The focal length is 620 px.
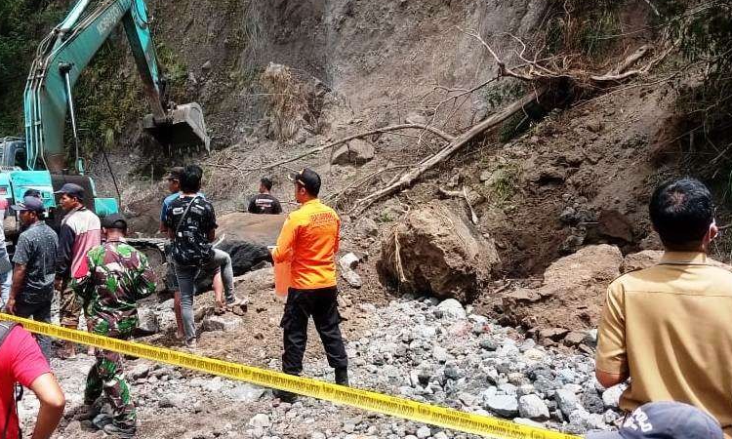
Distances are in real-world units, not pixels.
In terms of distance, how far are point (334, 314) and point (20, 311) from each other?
3044 millimetres

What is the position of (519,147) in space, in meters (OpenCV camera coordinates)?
(2.20, -1.02, 9.01)

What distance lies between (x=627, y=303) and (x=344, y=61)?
42.6ft

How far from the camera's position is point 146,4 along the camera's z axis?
18.7m

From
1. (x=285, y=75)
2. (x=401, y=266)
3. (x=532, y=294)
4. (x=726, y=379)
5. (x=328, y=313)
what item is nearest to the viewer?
(x=726, y=379)

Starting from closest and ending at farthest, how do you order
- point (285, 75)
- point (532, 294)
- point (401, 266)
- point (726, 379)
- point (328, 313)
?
point (726, 379) → point (328, 313) → point (532, 294) → point (401, 266) → point (285, 75)

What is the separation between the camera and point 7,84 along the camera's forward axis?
20.3 m

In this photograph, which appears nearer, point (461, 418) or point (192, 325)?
point (461, 418)

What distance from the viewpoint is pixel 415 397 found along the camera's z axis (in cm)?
456

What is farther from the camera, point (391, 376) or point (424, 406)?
point (391, 376)

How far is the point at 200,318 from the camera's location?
22.2 ft

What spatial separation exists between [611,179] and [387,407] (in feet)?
19.0

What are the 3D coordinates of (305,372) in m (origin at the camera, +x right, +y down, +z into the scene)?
(-0.53, 1.32, 5.27)

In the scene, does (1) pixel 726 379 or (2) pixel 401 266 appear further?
(2) pixel 401 266

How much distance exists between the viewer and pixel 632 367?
6.64 feet

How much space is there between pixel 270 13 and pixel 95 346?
13.1 meters

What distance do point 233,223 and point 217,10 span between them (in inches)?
401

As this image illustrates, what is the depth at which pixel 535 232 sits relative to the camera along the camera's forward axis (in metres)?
7.70

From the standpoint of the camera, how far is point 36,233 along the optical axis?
541 cm

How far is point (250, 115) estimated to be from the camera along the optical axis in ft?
50.6

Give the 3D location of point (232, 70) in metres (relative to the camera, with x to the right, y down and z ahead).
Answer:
(-3.51, -3.90, 16.32)

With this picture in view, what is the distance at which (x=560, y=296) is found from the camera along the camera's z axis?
18.5 feet

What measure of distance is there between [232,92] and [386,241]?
10144 mm
